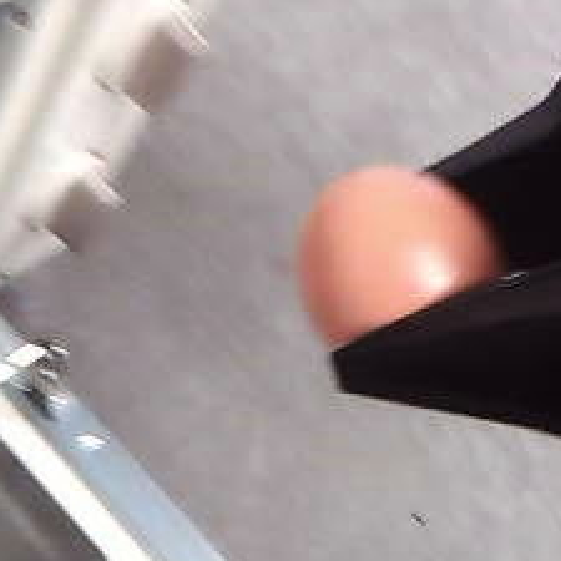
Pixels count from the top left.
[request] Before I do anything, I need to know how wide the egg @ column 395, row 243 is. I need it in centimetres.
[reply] 3.8 cm.
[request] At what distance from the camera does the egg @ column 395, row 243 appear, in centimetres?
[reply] 22.8 cm.
